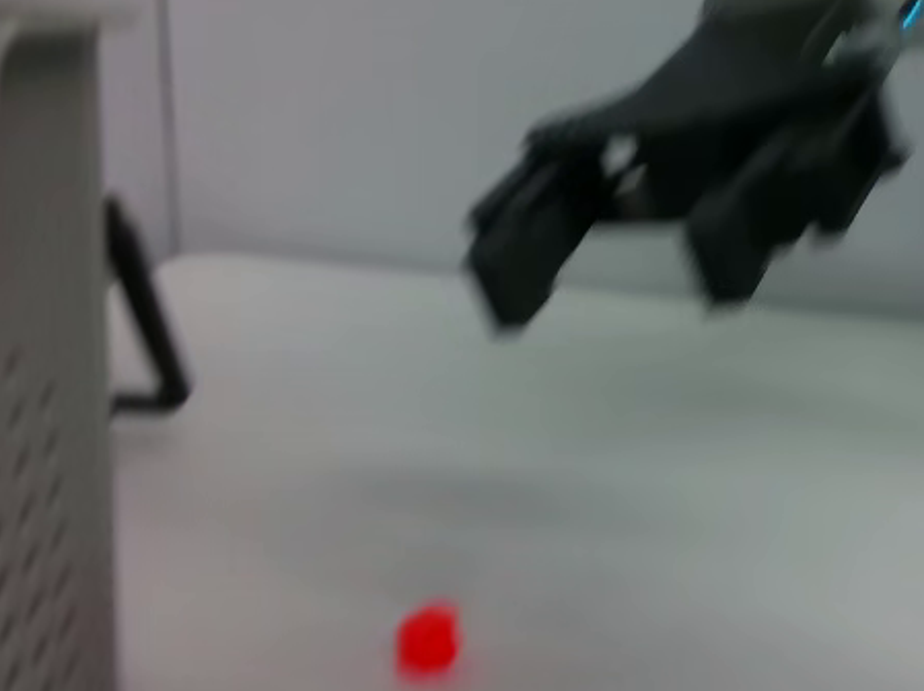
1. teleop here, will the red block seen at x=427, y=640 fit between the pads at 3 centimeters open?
yep
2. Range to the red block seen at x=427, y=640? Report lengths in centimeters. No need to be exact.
roughly 37 centimeters
